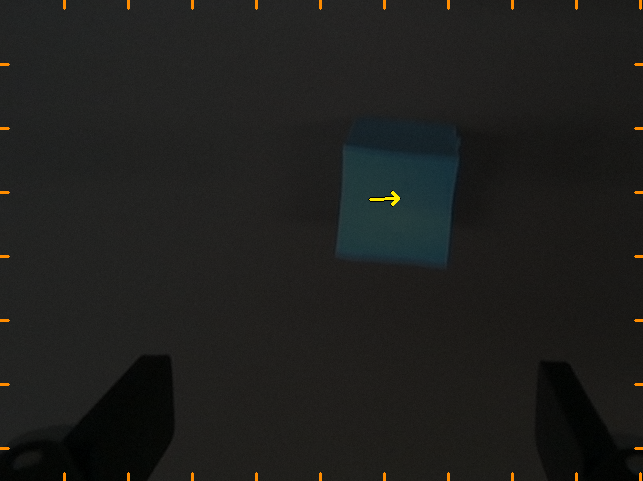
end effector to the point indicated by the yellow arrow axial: 15.4 centimetres.
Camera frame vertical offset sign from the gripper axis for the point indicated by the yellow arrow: Up.
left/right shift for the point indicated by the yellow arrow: Right: 1.2 centimetres.
